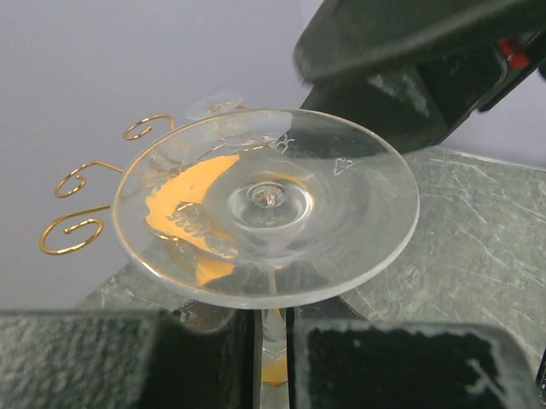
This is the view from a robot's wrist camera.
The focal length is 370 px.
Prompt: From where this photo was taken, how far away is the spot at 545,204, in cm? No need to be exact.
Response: 64 cm.

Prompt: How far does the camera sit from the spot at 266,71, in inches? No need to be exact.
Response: About 36 in.

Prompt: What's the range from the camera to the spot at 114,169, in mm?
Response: Approximately 700 mm.

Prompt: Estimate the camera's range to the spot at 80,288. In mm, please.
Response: 725 mm.

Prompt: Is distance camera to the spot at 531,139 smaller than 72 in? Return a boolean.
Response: true

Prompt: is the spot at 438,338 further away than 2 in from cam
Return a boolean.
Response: false

